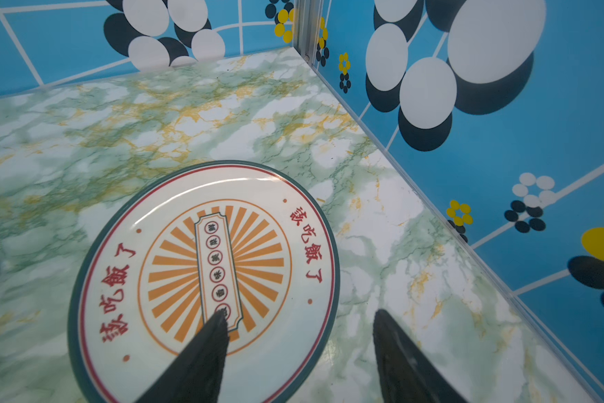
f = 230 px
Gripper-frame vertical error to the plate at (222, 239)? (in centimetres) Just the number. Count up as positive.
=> -3.3
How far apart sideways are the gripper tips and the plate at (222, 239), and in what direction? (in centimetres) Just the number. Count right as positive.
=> -6.2
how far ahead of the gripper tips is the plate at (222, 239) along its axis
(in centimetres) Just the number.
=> 9.2
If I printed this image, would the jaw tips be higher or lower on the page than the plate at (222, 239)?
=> lower
